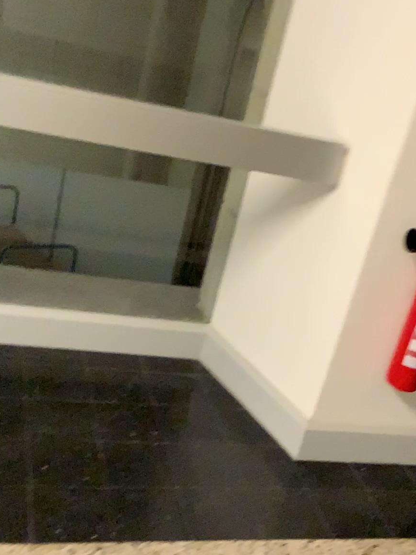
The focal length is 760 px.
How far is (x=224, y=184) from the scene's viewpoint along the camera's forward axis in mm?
2659

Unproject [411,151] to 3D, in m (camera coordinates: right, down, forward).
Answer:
(0.55, -0.34, 2.03)

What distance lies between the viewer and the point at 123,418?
237cm

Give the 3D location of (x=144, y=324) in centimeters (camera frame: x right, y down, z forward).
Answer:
(-22, 17, 274)

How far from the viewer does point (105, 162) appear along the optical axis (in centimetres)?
250

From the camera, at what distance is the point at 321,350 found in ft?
7.54

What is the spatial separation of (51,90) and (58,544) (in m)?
1.11

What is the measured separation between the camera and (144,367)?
105 inches

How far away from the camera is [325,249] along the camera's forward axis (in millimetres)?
2286

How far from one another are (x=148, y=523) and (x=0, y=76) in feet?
3.86

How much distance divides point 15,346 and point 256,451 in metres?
0.88

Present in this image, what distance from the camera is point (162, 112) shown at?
2029 mm

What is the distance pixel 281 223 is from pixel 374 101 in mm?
520

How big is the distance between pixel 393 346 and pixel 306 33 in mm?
987

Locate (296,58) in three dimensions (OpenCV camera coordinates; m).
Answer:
(0.27, -0.68, 2.35)

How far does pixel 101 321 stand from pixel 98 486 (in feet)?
2.53

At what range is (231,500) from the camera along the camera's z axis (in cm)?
212

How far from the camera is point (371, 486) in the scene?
7.62 feet
